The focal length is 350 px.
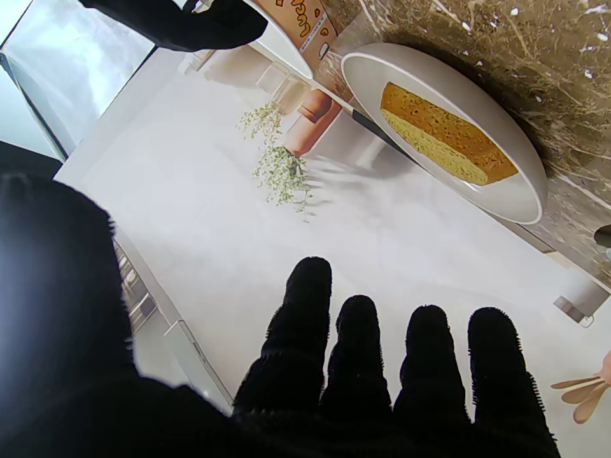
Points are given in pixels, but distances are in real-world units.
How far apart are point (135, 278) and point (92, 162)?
449mm

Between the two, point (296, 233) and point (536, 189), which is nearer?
point (536, 189)

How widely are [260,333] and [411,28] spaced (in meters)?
0.663

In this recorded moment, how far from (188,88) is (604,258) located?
1.061 meters

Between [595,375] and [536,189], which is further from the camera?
[595,375]

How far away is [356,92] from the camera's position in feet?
1.330

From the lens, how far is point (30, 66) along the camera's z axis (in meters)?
2.496

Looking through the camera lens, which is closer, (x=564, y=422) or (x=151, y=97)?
(x=564, y=422)

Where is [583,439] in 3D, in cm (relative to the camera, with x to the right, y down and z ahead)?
(42.6, 32.3, 48.2)

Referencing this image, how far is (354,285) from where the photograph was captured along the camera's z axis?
28.11 inches

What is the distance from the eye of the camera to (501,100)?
0.257 meters

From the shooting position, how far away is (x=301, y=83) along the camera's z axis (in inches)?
34.69

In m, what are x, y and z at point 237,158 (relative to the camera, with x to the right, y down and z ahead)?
(-0.170, -0.183, 0.921)

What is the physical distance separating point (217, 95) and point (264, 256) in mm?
491

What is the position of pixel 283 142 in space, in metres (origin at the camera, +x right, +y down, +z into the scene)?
(-0.050, -0.214, 0.871)

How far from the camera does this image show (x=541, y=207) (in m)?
0.270

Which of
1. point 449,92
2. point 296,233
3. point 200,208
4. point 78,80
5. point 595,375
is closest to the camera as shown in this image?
point 449,92

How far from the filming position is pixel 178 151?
1011mm

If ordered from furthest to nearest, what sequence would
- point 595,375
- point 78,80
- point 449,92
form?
point 78,80
point 595,375
point 449,92

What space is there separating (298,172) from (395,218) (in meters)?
0.265

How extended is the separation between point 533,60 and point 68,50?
9.463ft

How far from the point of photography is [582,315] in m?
0.521

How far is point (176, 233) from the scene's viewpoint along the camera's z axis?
0.944 m
